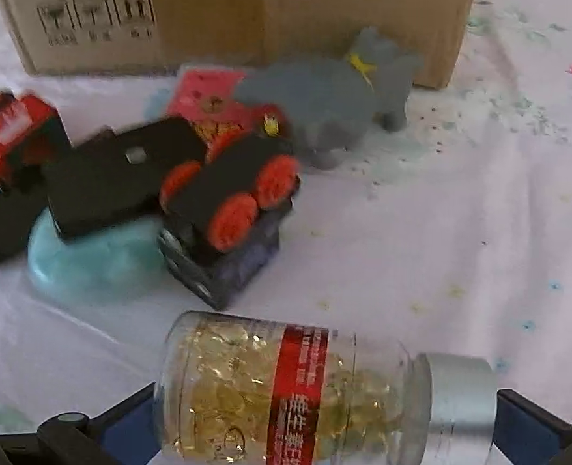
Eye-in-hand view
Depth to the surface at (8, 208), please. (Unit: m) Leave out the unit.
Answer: 0.193
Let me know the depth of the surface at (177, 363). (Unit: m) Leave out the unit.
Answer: 0.112
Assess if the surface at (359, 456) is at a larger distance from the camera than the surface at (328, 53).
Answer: No.
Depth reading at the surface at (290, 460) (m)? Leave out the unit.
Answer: 0.106
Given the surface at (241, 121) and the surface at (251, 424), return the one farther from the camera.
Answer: surface at (241, 121)
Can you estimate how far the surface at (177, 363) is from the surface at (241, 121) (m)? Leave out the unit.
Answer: 0.133
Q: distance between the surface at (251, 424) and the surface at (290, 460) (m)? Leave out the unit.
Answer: 0.013
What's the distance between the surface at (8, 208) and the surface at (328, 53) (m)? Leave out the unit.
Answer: 0.167
